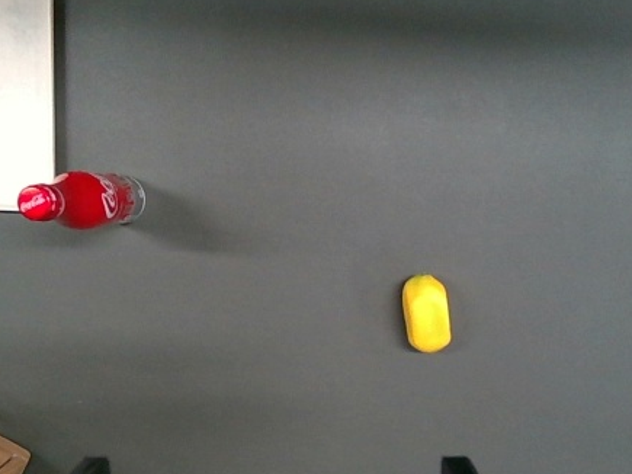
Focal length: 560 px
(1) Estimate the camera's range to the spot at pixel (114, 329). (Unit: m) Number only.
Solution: 0.609
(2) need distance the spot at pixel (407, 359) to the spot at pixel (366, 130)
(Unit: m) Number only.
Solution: 0.252
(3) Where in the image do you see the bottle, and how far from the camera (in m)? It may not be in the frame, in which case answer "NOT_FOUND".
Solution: (80, 199), 0.461 m
